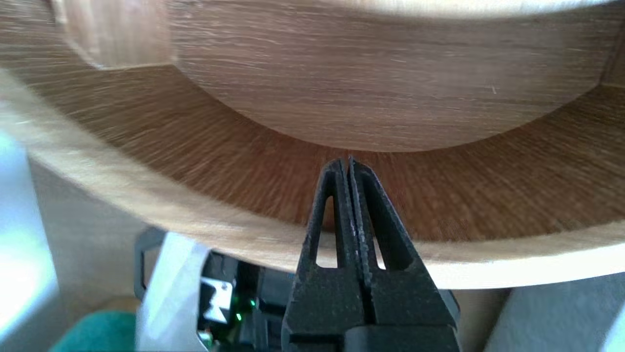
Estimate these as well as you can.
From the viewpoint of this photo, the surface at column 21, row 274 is 829 millimetres away.
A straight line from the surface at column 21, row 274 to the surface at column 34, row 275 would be 35 millimetres long.
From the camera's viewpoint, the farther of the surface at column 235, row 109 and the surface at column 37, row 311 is the surface at column 37, row 311.
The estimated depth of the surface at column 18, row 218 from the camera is 795 millimetres.
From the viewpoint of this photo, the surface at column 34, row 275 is 860 millimetres away.
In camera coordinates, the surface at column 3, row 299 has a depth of 794 millimetres.
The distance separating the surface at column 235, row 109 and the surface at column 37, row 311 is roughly 1087 millimetres.
